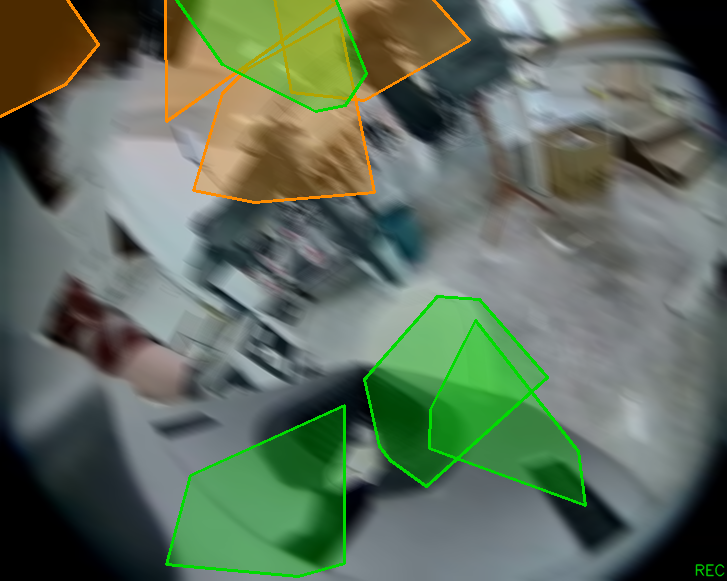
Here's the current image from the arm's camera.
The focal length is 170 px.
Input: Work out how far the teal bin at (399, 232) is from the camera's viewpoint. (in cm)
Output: 87.9 cm.
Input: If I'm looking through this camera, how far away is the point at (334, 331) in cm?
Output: 109.3 cm.
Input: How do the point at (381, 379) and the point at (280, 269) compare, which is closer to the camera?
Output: The point at (381, 379).
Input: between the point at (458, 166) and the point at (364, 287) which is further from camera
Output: The point at (364, 287).
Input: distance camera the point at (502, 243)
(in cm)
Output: 69.9 cm.
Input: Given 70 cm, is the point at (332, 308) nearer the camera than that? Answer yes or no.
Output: No.
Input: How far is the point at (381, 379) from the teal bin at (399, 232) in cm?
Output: 87.3 cm.
